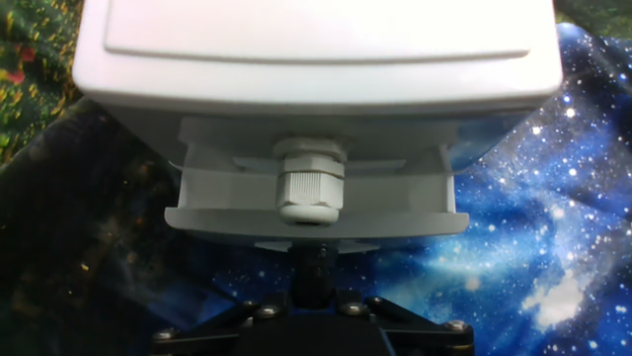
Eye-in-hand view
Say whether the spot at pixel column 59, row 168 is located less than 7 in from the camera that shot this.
No.
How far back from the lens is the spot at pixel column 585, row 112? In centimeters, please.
35.5 cm.
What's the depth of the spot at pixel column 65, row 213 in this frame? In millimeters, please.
348 mm.
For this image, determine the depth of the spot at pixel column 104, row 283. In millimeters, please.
339 mm.
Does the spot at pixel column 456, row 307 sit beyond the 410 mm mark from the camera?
No.
